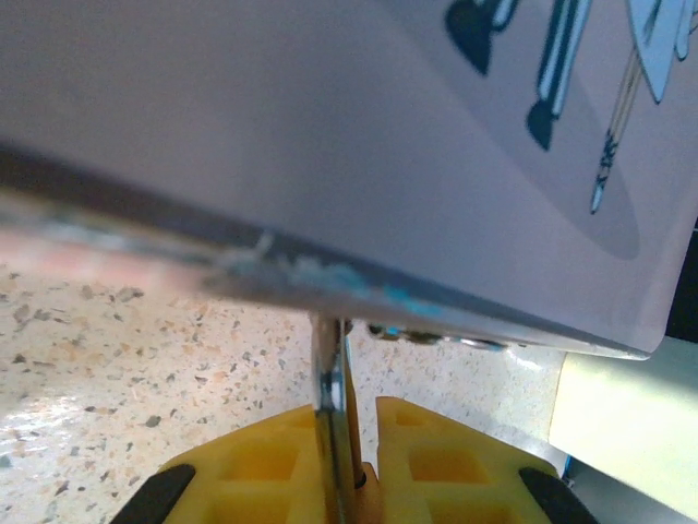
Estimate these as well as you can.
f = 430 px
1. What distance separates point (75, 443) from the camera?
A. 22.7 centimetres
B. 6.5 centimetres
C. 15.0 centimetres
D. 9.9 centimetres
D.
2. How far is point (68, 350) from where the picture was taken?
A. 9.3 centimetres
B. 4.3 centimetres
A.
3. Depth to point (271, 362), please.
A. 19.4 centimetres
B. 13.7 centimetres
B.
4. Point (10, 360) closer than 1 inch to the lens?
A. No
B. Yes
A.
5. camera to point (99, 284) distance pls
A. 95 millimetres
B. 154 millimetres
A.
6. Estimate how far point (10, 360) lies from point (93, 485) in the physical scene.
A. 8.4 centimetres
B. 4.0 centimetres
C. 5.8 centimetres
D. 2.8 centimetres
B.
